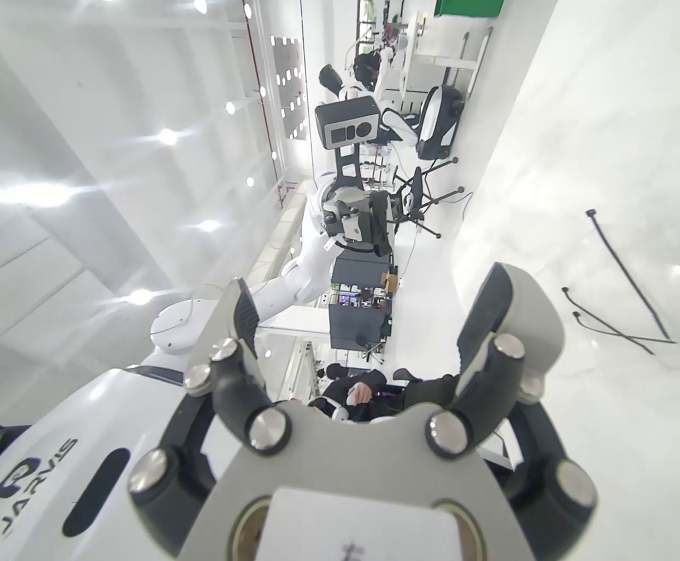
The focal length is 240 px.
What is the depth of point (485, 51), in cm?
203.2
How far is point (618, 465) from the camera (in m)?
0.171
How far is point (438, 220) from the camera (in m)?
2.892
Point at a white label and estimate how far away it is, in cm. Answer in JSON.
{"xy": [308, 525], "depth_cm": 4.4}
